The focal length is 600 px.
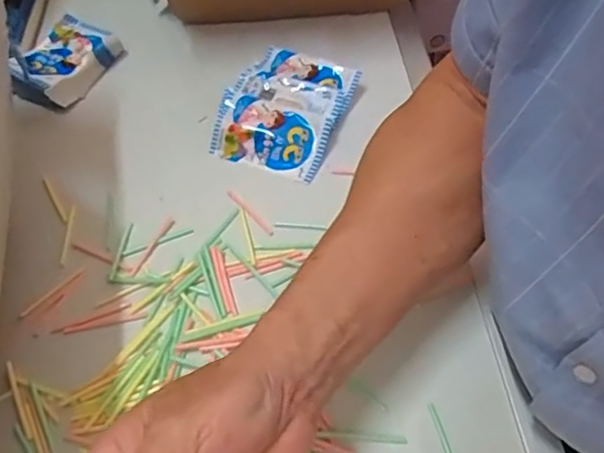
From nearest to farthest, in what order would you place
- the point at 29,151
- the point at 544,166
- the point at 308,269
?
the point at 544,166, the point at 308,269, the point at 29,151

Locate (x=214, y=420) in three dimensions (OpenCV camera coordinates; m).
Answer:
(-0.038, 0.085, 0.264)

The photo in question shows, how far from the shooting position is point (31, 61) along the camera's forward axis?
620 millimetres

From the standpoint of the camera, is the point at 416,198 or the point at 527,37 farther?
the point at 416,198

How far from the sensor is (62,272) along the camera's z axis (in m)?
0.494

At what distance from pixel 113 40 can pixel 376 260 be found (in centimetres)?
44.2

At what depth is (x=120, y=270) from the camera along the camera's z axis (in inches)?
19.25

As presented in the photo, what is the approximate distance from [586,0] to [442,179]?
129 millimetres

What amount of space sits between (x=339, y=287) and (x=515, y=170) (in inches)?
4.40

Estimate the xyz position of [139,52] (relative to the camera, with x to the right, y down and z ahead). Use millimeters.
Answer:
(-181, -193, 670)

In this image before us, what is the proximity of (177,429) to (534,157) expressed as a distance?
0.712 ft

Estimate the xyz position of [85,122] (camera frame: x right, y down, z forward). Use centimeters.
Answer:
(-21.8, -10.5, 60.7)

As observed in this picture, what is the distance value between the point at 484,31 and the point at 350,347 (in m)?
0.189

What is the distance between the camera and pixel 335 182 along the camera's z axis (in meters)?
0.529

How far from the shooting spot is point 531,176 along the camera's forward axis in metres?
0.312

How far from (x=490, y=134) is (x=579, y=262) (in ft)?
0.261

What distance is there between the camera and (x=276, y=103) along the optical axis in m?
0.561

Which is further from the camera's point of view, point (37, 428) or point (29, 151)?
point (29, 151)

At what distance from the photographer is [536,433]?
398 millimetres

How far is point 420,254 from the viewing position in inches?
13.81

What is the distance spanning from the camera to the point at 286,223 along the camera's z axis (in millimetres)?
506

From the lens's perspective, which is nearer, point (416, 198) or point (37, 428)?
point (416, 198)

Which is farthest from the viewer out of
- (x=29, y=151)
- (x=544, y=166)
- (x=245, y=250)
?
(x=29, y=151)
